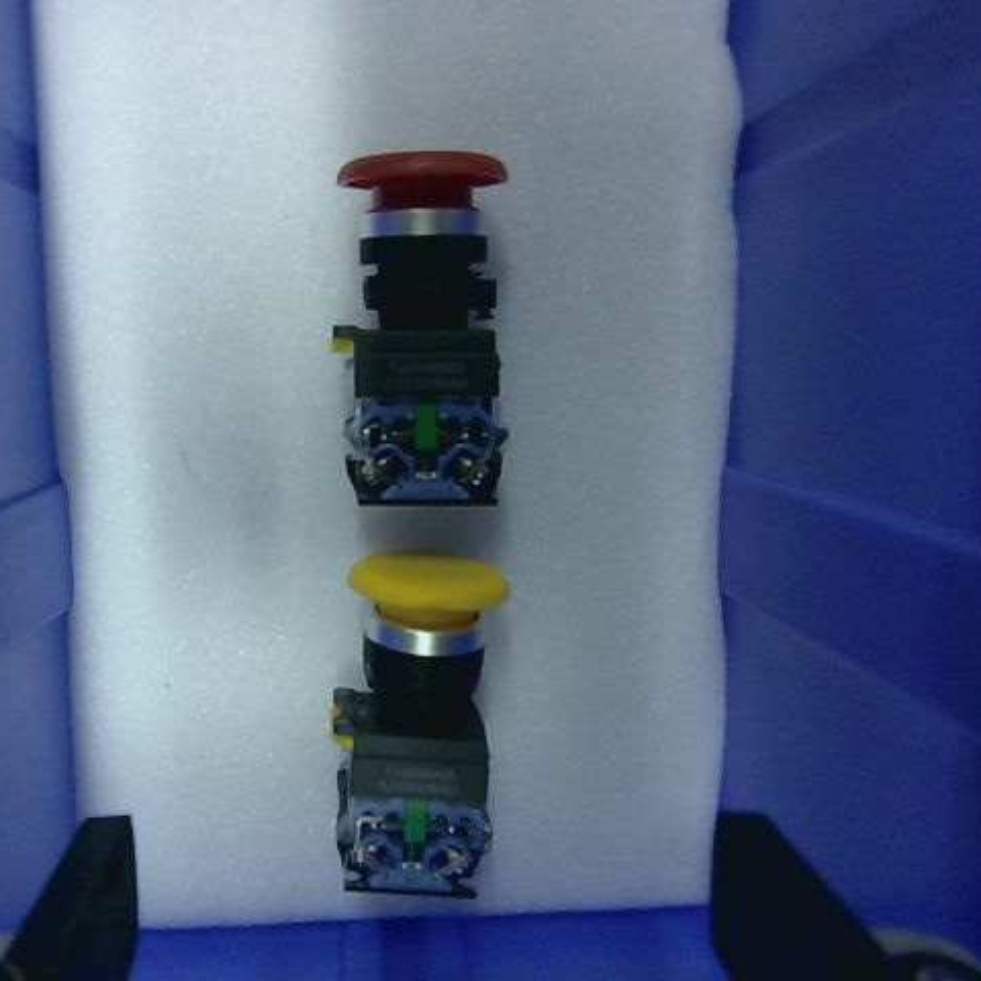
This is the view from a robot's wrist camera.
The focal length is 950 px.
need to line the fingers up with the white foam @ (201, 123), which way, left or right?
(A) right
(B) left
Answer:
(B) left
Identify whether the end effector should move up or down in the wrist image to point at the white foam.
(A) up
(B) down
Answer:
(A) up
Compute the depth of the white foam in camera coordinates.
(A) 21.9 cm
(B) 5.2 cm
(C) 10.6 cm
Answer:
(A) 21.9 cm
